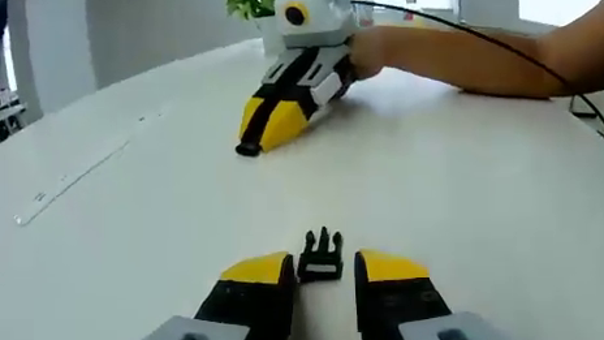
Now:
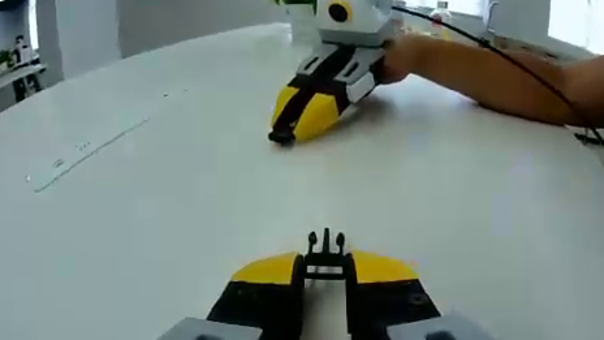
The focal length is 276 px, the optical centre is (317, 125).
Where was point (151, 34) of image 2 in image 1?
[126, 64]
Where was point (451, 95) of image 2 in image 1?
[432, 85]
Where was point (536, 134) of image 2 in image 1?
[520, 112]
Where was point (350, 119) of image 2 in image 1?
[320, 122]
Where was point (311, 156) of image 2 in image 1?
[284, 164]
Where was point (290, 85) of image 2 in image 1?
[256, 96]
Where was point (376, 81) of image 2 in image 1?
[346, 80]
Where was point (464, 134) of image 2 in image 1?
[444, 121]
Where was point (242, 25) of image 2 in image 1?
[215, 45]
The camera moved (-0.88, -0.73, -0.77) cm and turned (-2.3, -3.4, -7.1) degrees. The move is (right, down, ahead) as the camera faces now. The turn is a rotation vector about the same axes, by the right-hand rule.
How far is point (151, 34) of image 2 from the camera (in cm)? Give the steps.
Same point in image 1: (126, 64)
Lens distortion: too large to triangulate
Depth ≈ 252.2 cm
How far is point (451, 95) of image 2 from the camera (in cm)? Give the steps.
Same point in image 1: (432, 85)
Lens distortion: too large to triangulate
Depth ≈ 39.9 cm
